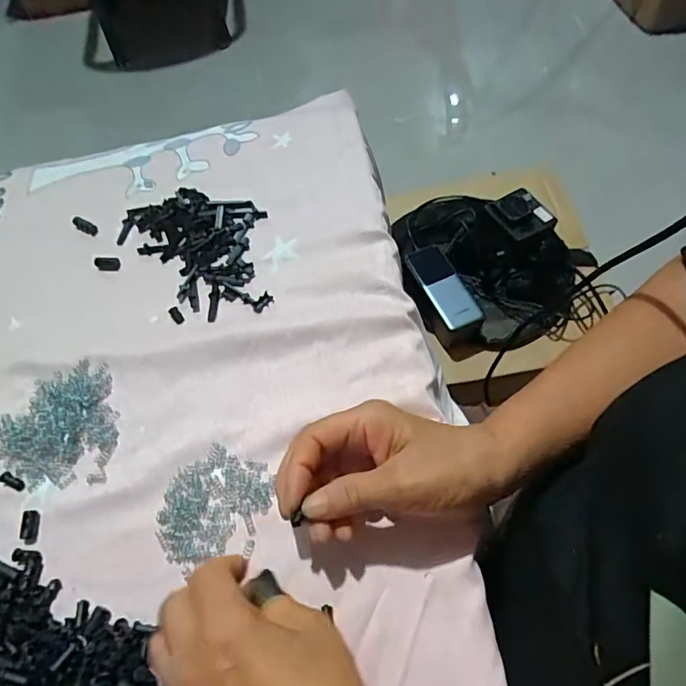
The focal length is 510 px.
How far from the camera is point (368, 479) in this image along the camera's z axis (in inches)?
11.38

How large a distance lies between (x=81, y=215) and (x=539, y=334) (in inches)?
21.78

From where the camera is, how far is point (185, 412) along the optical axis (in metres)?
0.384

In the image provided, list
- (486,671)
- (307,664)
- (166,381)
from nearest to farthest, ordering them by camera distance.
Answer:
1. (307,664)
2. (486,671)
3. (166,381)

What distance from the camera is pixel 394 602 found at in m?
0.312

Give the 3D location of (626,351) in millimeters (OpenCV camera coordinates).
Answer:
(184, 5, 330)

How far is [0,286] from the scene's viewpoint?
0.460 metres

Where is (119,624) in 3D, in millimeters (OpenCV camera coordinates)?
(-138, 174, 316)

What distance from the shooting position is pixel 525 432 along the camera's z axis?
31.0cm

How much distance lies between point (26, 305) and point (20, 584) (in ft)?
0.756

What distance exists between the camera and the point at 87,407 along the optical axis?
1.268 feet

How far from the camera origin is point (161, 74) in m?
1.554

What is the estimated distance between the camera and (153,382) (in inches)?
15.68

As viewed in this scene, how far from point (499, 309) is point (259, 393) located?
41.8 cm

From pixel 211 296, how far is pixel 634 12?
1.509 meters

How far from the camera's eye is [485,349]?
66.4 cm

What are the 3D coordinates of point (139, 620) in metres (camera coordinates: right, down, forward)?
(-0.127, 0.173, 0.318)

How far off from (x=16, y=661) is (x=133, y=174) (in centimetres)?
41.5

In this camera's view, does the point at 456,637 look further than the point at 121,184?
No

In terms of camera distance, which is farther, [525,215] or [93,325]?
[525,215]

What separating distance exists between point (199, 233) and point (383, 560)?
0.312 meters

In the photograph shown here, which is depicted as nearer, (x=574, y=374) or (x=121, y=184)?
(x=574, y=374)

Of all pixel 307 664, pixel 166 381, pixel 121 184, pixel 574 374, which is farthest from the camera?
pixel 121 184
